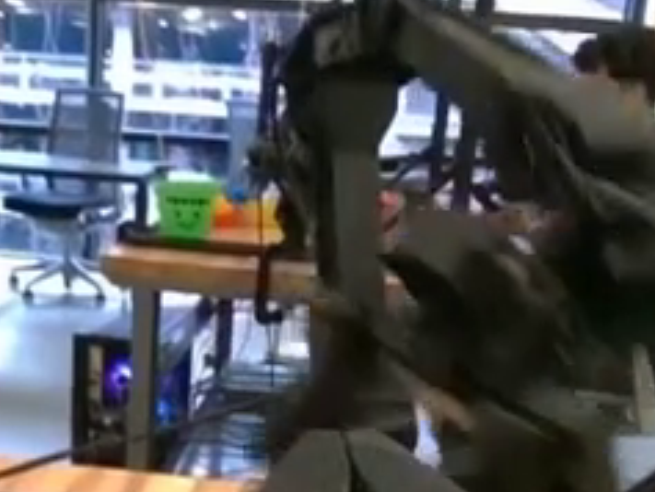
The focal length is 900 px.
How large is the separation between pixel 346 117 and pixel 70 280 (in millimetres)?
4412

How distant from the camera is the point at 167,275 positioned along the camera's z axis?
1933 millimetres

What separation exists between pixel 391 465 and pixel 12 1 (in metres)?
5.032

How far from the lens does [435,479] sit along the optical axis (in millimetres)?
88

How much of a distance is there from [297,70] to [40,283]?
177.99 inches

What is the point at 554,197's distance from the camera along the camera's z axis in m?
0.421

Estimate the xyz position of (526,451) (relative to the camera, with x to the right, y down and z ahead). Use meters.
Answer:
(0.078, 0.082, 0.354)

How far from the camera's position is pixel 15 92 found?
186.01 inches

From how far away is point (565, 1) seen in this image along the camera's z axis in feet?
14.988

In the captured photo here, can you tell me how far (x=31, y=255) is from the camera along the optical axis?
4864 mm

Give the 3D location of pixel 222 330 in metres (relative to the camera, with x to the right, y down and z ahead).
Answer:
(-0.344, 0.277, 2.892)

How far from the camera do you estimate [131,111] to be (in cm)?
472.2

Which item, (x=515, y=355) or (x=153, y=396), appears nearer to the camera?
(x=515, y=355)

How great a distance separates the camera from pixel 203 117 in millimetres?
4707

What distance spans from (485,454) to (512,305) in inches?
2.74

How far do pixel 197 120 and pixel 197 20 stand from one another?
498 millimetres

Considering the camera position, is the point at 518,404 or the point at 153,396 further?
the point at 153,396

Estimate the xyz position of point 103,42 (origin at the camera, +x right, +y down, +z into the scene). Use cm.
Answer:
(-116.7, -104.8, 467.5)

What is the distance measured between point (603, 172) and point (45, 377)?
342.7cm

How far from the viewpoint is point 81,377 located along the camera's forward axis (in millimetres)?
2584

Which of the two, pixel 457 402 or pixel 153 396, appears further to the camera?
pixel 153 396
